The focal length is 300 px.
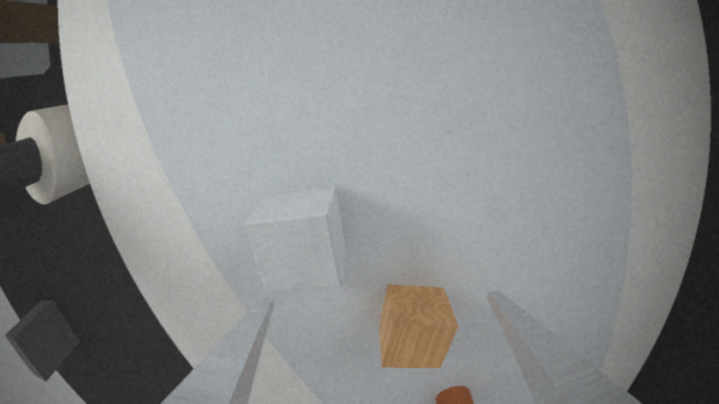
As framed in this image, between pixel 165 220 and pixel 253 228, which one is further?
pixel 165 220

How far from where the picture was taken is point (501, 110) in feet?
0.53

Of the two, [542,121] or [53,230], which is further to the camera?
[53,230]

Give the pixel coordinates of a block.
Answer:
(416,327)

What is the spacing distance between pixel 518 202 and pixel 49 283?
2811 mm

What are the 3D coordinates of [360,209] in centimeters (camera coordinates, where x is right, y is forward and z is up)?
(0.0, 18.3, -0.5)

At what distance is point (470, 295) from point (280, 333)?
155 millimetres

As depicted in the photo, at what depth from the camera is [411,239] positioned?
0.624 feet

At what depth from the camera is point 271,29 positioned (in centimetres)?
14.5

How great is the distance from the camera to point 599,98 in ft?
0.50

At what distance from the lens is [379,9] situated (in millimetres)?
142

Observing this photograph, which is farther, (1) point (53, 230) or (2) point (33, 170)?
(1) point (53, 230)

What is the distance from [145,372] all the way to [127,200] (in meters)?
2.33

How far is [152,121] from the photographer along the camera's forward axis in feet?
0.53

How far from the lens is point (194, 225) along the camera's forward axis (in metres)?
0.19

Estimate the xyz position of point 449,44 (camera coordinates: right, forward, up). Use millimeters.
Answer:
(52, 148, 91)

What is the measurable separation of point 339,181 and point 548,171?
14.2 cm

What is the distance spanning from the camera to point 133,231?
193mm
